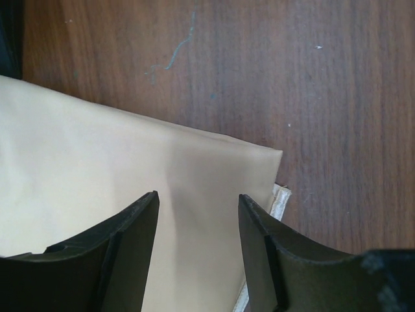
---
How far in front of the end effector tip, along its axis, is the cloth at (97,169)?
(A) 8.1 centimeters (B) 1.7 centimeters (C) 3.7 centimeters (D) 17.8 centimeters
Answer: C
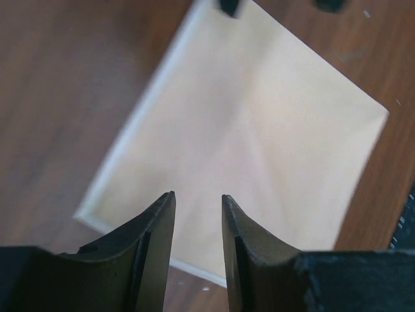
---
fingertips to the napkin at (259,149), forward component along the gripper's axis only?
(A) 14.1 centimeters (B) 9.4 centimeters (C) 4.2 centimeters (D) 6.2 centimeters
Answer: B
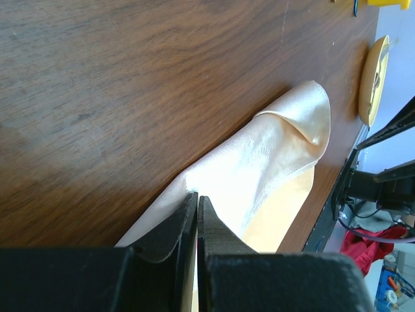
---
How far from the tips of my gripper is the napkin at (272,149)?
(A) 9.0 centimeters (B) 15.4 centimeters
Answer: A
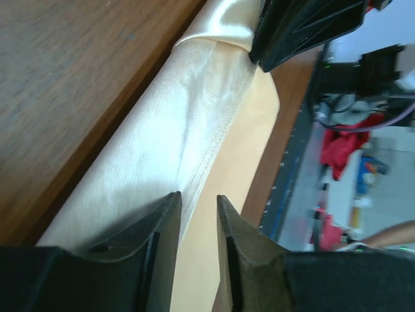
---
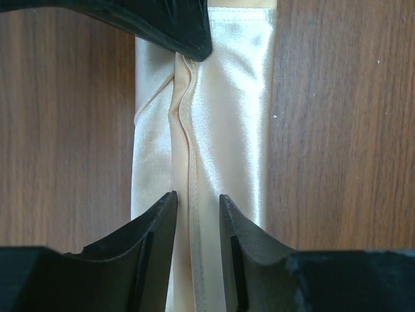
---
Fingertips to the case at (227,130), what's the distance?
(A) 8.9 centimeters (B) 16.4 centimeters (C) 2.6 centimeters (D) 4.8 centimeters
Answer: D
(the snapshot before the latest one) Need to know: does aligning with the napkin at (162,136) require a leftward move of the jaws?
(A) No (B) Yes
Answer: B
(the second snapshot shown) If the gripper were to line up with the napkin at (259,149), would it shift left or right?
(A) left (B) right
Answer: B
